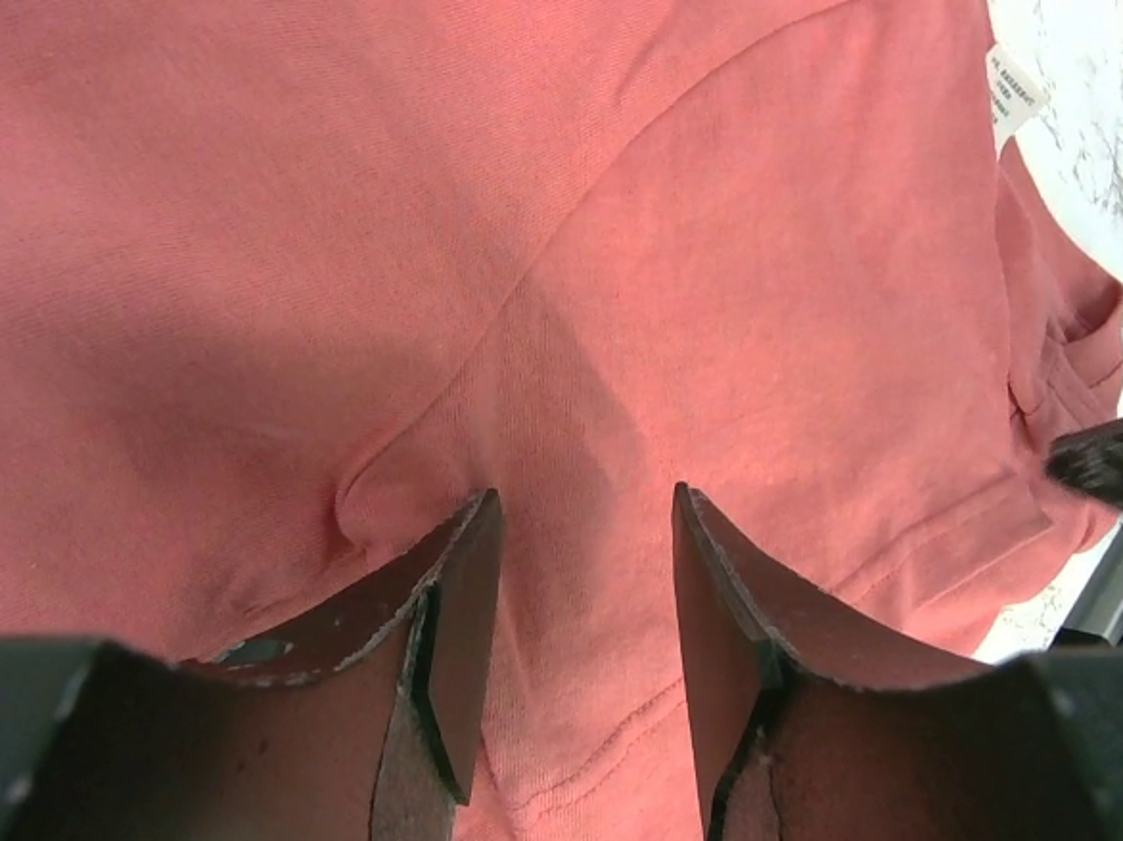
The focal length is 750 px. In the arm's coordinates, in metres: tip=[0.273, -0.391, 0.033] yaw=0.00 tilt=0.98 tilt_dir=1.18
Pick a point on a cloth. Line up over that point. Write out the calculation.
Cloth: pixel (357, 240)
Spot straight below the gripper: (539, 498)
Error right in the image ≈ -0.040 m
Error up in the image ≈ 0.052 m
Image right, in the arm's axes = (cos(yaw), sin(yaw)) = (cos(0.00), sin(0.00)) = (1.000, 0.000)
Image up, in the arm's axes = (-sin(yaw), cos(yaw)) = (0.000, 1.000)
Move = error right · image right + error up · image up = -0.040 · (1.000, 0.000) + 0.052 · (0.000, 1.000) = (-0.040, 0.052) m
New position = tip + move = (0.273, -0.391) + (-0.040, 0.052) = (0.233, -0.339) m
Length of the move = √((-0.040)² + 0.052²) = 0.066 m
Lined up already (within 0.02 m)? 0.066 ≥ 0.02, so no
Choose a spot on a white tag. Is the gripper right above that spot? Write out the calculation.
White tag: pixel (1016, 96)
Spot straight below the gripper: (539, 498)
Error right in the image ≈ 0.175 m
Error up in the image ≈ 0.125 m
Image right, in the arm's axes = (cos(yaw), sin(yaw)) = (cos(0.00), sin(0.00)) = (1.000, 0.000)
Image up, in the arm's axes = (-sin(yaw), cos(yaw)) = (0.000, 1.000)
Move = error right · image right + error up · image up = 0.175 · (1.000, 0.000) + 0.125 · (0.000, 1.000) = (0.175, 0.125) m
New position = tip + move = (0.273, -0.391) + (0.175, 0.125) = (0.448, -0.266) m
Length of the move = √(0.175² + 0.125²) = 0.215 m
Lined up (within 0.02 m)? 0.215 ≥ 0.02, so no
